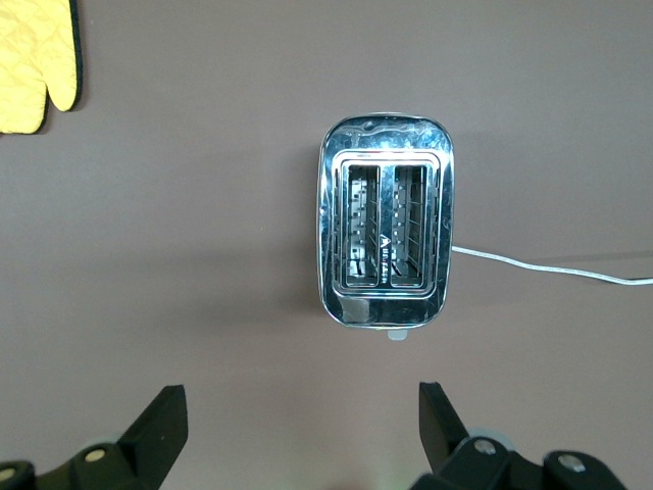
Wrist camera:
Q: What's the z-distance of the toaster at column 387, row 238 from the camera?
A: In camera coordinates, the toaster at column 387, row 238 has a depth of 18.1 inches.
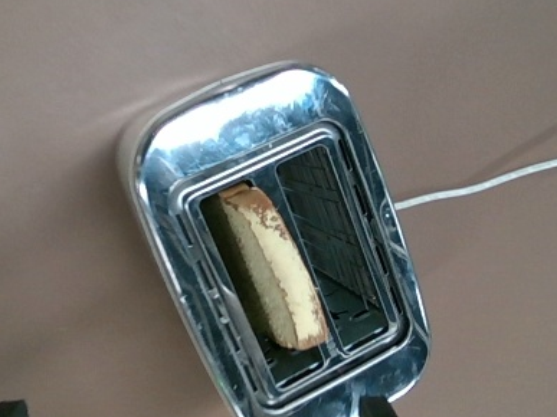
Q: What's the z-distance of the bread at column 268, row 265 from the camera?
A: In camera coordinates, the bread at column 268, row 265 has a depth of 12.4 inches.
